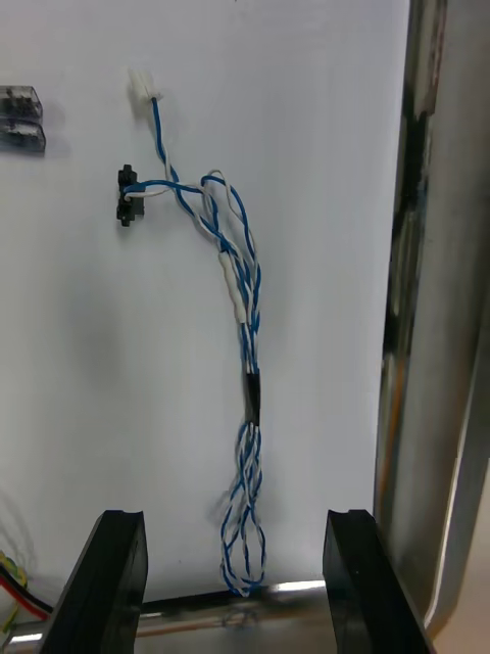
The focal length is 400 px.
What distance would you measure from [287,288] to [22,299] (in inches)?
3.20

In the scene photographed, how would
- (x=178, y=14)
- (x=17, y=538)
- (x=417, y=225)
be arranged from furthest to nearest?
(x=17, y=538) > (x=417, y=225) > (x=178, y=14)

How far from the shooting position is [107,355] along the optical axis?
129mm

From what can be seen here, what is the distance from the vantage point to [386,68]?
11.4 cm

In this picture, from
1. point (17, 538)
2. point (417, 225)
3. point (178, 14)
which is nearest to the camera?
point (178, 14)

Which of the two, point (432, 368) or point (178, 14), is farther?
point (432, 368)

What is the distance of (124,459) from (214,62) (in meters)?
0.128

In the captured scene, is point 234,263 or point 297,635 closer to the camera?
point 234,263

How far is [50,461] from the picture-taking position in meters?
0.138

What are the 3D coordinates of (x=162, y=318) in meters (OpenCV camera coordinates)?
(-0.023, -0.003, 0.128)

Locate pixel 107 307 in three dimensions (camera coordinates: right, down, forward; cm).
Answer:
(-4.0, -0.6, 12.4)

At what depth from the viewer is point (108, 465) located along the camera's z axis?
0.466 ft

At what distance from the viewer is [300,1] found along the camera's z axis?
0.348 feet

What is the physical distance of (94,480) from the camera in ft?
0.470

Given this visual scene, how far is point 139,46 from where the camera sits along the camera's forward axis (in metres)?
0.104

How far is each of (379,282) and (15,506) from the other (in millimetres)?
149

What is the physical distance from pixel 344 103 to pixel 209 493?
0.139m

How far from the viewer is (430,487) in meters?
0.138

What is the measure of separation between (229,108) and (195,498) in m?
0.133

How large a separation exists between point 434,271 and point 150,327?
3.51 inches

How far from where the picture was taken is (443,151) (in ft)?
0.367

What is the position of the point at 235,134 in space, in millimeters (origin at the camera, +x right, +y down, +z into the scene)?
(0, -55, 114)

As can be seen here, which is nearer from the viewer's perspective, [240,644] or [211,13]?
[211,13]
